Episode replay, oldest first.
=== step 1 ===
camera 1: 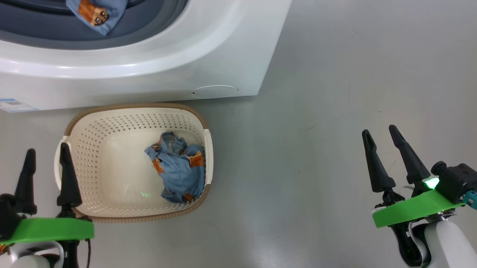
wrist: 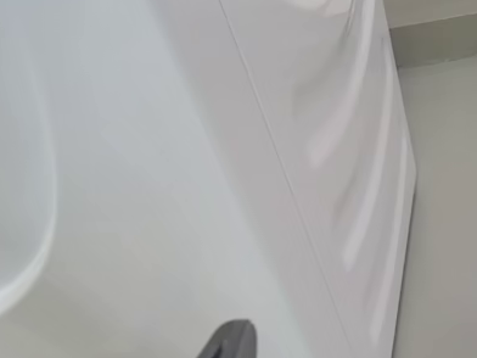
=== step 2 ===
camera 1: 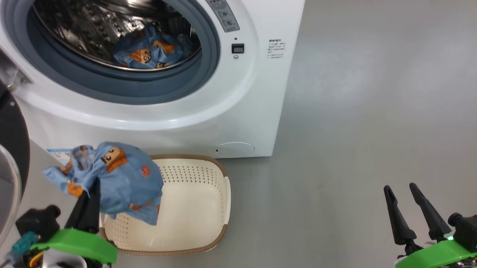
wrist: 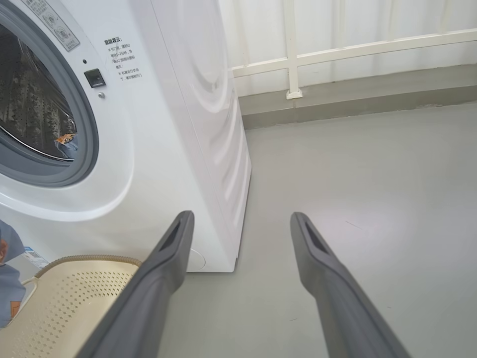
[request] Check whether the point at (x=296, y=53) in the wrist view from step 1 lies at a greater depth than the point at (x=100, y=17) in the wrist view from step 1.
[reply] Yes
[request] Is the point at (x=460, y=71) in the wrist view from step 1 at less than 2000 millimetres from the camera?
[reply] Yes
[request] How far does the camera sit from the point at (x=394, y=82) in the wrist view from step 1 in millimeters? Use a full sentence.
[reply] From where the picture was taken, the point at (x=394, y=82) in the wrist view from step 1 is about 648 millimetres away.
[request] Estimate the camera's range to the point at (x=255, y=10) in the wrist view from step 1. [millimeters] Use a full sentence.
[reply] The camera sees the point at (x=255, y=10) in the wrist view from step 1 at a depth of 321 millimetres.
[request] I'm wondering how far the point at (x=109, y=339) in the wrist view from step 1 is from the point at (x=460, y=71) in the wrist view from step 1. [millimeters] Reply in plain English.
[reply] Straight-line distance, the point at (x=460, y=71) in the wrist view from step 1 to the point at (x=109, y=339) in the wrist view from step 1: 735 millimetres.
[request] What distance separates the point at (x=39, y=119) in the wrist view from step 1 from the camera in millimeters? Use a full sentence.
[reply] The camera is separated from the point at (x=39, y=119) in the wrist view from step 1 by 305 millimetres.
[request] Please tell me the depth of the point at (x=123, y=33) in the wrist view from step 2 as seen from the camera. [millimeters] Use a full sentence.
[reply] The estimated depth of the point at (x=123, y=33) in the wrist view from step 2 from the camera is 254 millimetres.
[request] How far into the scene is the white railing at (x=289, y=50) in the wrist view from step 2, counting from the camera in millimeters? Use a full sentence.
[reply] In camera coordinates, the white railing at (x=289, y=50) in the wrist view from step 2 has a depth of 957 millimetres.
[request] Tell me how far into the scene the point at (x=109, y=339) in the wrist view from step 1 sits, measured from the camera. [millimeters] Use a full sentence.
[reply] The camera is separated from the point at (x=109, y=339) in the wrist view from step 1 by 394 millimetres.
